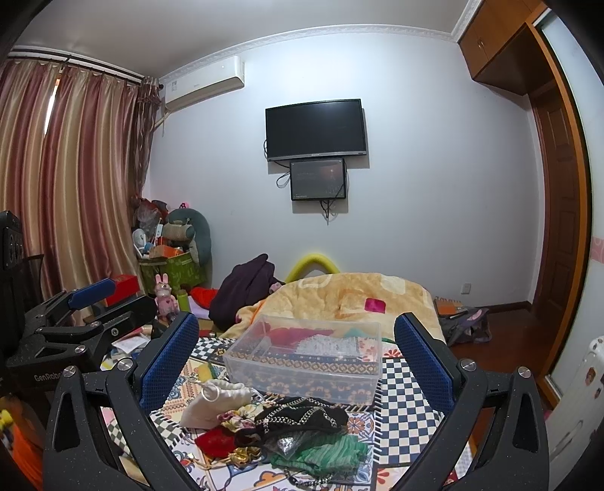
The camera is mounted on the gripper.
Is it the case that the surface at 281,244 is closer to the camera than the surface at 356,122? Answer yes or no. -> no
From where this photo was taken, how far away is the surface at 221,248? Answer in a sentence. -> I'd estimate 1.95 meters.
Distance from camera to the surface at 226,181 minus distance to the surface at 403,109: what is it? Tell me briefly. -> 0.44 meters behind.
